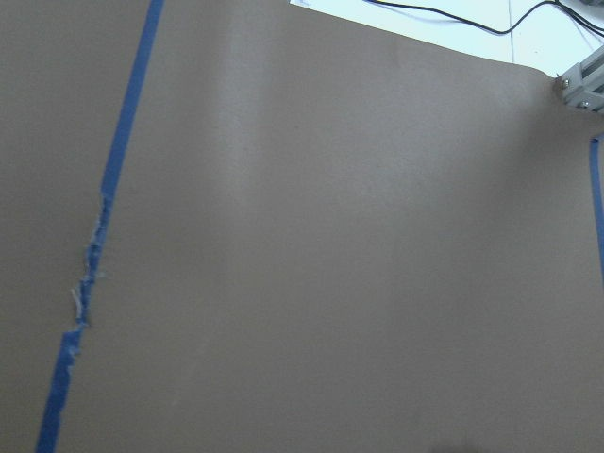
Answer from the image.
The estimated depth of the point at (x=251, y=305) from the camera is 11.4 inches.
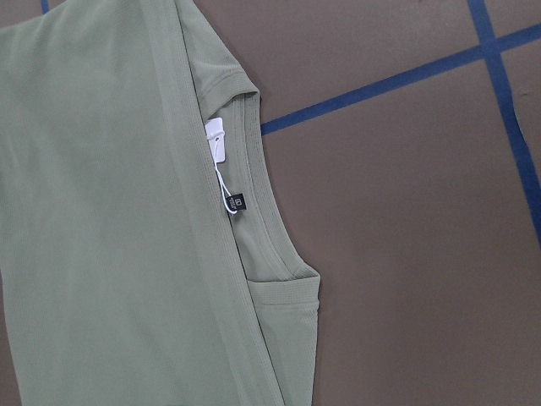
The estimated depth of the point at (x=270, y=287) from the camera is 12.6 inches.
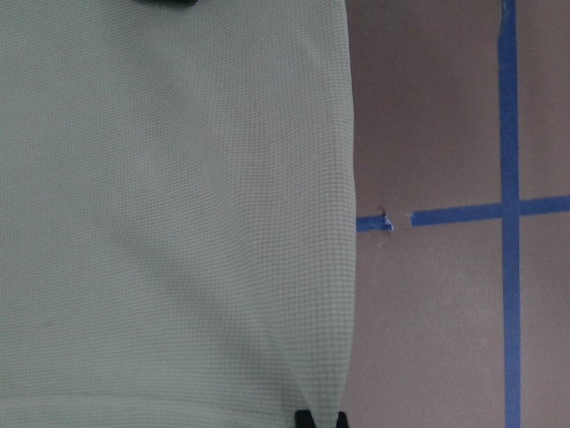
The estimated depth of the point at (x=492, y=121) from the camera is 9.4 inches.
